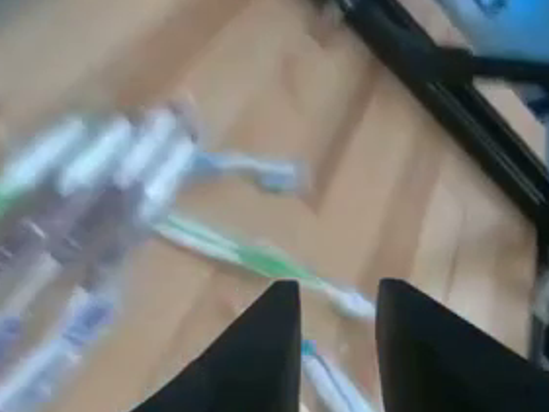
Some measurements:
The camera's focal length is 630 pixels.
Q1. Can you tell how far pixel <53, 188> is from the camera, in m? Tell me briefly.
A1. The camera is 0.318 m from pixel <53, 188>.

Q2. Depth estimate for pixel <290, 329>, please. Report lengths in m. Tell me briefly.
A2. I'd say 0.085 m.

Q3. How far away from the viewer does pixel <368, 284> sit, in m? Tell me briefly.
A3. It's about 0.443 m away.

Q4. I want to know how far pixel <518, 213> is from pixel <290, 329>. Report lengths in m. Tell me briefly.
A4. Somewhere around 0.603 m.

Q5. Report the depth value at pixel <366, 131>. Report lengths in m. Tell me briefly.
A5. About 0.522 m from the camera.

